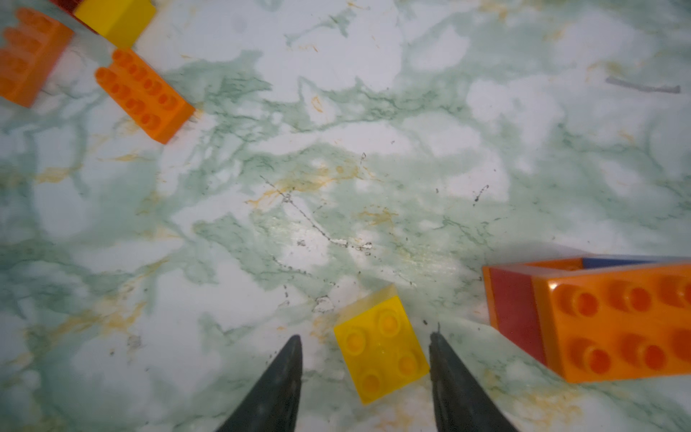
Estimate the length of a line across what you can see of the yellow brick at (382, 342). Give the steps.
True size ≈ 3.2 cm
Edges: (344, 359), (413, 329)
Size in pixels = √((413 − 344)² + (359 − 329)²) = 75 px
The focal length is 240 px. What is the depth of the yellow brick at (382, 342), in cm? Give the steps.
Distance = focal length × true size / size in pixels = 240 × 3.2 / 75 = 10.2 cm
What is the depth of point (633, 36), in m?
0.155
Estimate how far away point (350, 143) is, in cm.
15.8
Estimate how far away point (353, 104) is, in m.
0.161
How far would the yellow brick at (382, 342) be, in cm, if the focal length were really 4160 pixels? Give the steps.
Distance = focal length × true size / size in pixels = 4160 × 3.2 / 75 = 177.5 cm
